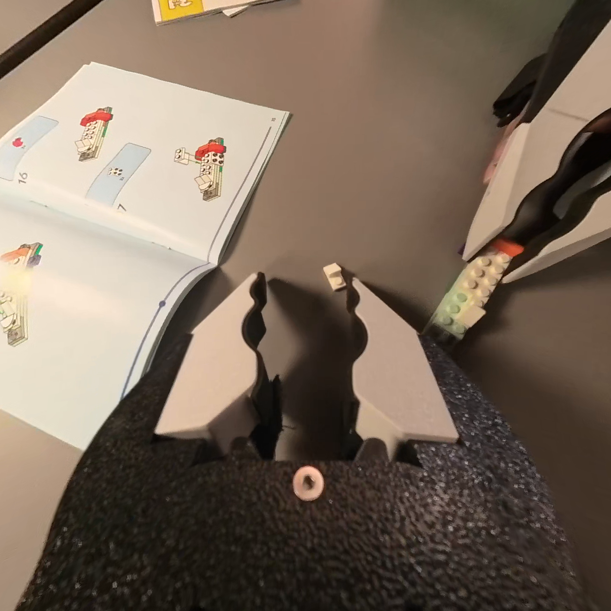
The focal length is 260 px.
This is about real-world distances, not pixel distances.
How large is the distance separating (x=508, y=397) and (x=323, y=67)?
0.259 metres

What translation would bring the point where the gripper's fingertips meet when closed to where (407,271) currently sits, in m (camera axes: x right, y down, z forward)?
(0.062, -0.005, 0.003)

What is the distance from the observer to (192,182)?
172 millimetres

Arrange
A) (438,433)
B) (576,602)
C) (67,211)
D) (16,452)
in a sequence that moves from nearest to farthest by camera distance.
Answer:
1. (576,602)
2. (438,433)
3. (16,452)
4. (67,211)

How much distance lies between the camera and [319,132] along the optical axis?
0.603 feet

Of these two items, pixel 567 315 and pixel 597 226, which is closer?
pixel 597 226

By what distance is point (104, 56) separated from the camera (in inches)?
8.19

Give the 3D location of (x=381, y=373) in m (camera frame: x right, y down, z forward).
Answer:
(0.023, 0.021, 0.078)

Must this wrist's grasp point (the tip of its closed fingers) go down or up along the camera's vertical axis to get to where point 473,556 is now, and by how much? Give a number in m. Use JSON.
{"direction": "down", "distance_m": 0.056}

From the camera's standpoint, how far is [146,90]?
196 millimetres

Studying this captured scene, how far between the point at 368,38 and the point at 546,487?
31.6cm

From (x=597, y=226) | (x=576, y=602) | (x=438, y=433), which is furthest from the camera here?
(x=597, y=226)

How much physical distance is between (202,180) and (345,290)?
121 mm

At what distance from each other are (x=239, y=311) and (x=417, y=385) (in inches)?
2.73

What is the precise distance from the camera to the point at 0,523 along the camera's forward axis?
127 mm

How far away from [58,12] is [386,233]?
1.129 feet

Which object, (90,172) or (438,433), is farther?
(90,172)

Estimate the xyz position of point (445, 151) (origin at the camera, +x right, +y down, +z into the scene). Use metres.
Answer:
(0.096, -0.106, 0.176)

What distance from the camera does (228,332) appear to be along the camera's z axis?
93 millimetres

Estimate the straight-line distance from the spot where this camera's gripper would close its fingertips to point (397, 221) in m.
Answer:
0.071

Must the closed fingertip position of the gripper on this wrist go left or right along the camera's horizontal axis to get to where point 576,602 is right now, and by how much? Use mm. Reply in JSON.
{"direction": "right", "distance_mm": 42}

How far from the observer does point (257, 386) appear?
73mm

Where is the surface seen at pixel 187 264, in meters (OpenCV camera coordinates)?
(-0.069, -0.024, 0.150)

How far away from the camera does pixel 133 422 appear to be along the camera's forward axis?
0.064 m

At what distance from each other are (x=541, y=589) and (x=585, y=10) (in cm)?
17.9

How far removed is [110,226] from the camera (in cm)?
16.6

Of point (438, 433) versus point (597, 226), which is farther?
point (597, 226)
